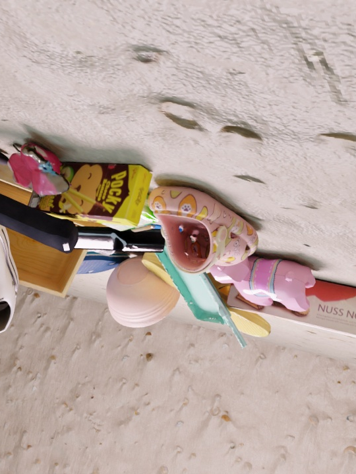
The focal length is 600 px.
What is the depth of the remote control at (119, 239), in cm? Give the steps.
Edges: (77, 239), (165, 241)
Actual span across the line of sight: about 12.1 cm
Span in pixels = sqrt((165 - 77)^2 + (241 - 239)^2) = 88 px
Distance = focal length * actual span / span in pixels = 600 * 12.1 / 88 = 82.5 cm
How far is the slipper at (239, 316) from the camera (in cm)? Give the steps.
Edges: (147, 253), (269, 334)
Actual span across the line of sight: about 26.2 cm
Span in pixels = sqrt((269 - 147)^2 + (334 - 253)^2) = 146 px
Distance = focal length * actual span / span in pixels = 600 * 26.2 / 146 = 107.7 cm
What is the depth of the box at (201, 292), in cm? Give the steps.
Edges: (157, 253), (244, 347)
Actual span across the line of sight: about 20.4 cm
Span in pixels = sqrt((244 - 157)^2 + (347 - 253)^2) = 128 px
Distance = focal length * actual span / span in pixels = 600 * 20.4 / 128 = 95.6 cm
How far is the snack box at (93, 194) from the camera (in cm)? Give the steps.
Edges: (39, 197), (141, 214)
Actual span across the line of sight: about 11.4 cm
Span in pixels = sqrt((141 - 39)^2 + (214 - 197)^2) = 103 px
Distance = focal length * actual span / span in pixels = 600 * 11.4 / 103 = 66.4 cm
